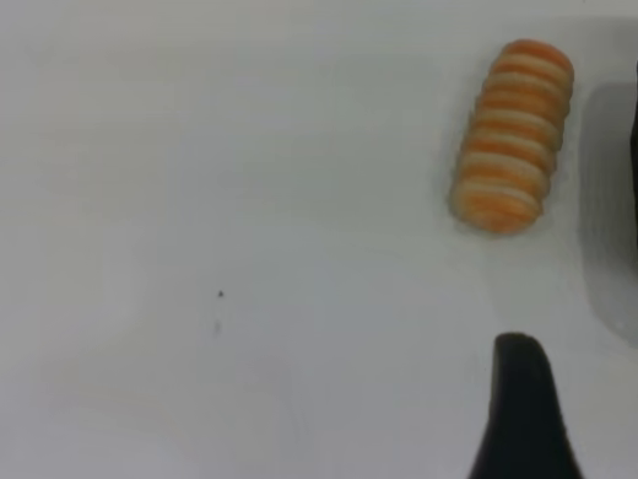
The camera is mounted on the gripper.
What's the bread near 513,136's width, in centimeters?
6.4 cm

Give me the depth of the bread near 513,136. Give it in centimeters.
49.8 cm

